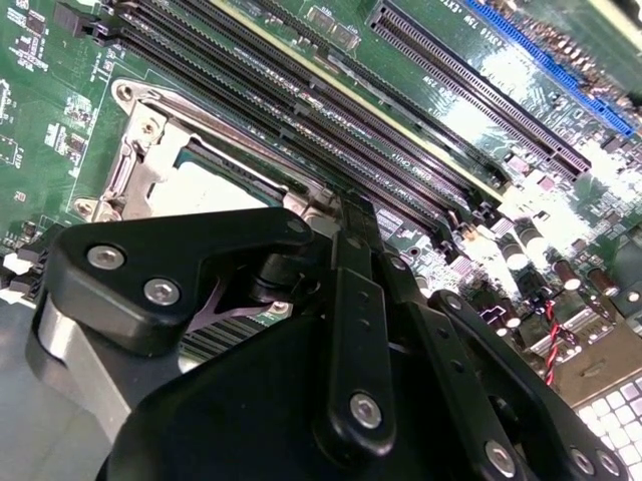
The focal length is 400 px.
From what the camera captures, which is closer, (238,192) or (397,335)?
(397,335)

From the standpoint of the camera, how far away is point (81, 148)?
0.495 ft

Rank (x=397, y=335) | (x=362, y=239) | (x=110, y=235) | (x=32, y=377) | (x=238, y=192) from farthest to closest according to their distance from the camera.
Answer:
(x=32, y=377) > (x=238, y=192) > (x=362, y=239) > (x=397, y=335) > (x=110, y=235)

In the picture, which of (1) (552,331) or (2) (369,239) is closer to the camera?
(2) (369,239)

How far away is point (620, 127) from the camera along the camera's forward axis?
0.125 m

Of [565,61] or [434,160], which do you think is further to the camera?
[434,160]

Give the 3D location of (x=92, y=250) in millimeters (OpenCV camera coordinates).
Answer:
(-42, 2, 73)

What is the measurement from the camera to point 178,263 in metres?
0.080

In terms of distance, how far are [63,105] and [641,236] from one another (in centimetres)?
22.5

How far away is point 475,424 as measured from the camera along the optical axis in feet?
0.230

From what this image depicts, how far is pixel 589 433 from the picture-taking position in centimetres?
8.8

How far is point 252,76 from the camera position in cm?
13.0

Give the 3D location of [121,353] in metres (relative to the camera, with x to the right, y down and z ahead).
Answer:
(-0.035, 0.020, 0.069)

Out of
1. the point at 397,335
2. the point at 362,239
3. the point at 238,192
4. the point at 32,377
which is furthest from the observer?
the point at 32,377

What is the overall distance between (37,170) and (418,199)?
152mm

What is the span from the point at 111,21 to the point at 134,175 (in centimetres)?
5.3

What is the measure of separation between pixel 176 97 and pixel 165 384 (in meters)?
0.107

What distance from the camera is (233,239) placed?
9.5 cm

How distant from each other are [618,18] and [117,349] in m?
0.098

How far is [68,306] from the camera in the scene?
0.070 m

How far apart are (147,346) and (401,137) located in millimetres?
106

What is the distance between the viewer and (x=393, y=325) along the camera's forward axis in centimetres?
10.4

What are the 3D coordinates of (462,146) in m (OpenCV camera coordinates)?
(0.050, -0.032, 0.140)
